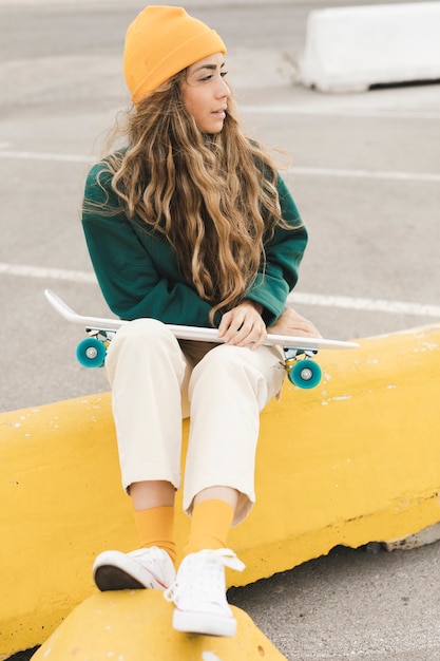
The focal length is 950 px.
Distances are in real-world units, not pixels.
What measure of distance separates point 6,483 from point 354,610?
3.66ft

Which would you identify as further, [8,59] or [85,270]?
[8,59]

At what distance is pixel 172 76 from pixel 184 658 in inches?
66.3

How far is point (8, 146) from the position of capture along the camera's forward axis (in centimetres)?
887

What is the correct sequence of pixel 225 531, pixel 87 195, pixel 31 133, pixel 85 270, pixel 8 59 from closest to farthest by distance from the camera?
pixel 225 531, pixel 87 195, pixel 85 270, pixel 31 133, pixel 8 59

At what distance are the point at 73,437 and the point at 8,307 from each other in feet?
9.20

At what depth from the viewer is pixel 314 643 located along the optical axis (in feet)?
9.02

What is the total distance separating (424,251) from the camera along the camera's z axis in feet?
19.9

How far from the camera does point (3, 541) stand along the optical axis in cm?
258

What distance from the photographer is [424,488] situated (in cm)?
310

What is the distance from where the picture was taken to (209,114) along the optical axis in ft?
9.62

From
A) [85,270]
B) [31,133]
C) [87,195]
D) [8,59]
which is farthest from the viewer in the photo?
[8,59]

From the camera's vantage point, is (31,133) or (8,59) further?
(8,59)

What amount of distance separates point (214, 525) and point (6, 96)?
400 inches

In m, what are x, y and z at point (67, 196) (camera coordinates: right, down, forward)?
(-1.17, -1.02, 7.30)

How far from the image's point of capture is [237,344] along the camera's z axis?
2.65m

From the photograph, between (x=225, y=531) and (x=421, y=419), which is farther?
(x=421, y=419)

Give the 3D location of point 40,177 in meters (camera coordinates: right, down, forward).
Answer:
(-1.47, -1.25, 7.78)

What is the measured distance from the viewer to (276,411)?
2885mm

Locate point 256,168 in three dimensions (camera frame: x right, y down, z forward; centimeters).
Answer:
(12, -52, 305)

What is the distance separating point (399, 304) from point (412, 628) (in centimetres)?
268

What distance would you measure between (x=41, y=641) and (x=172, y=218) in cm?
129

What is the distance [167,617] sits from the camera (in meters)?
2.19
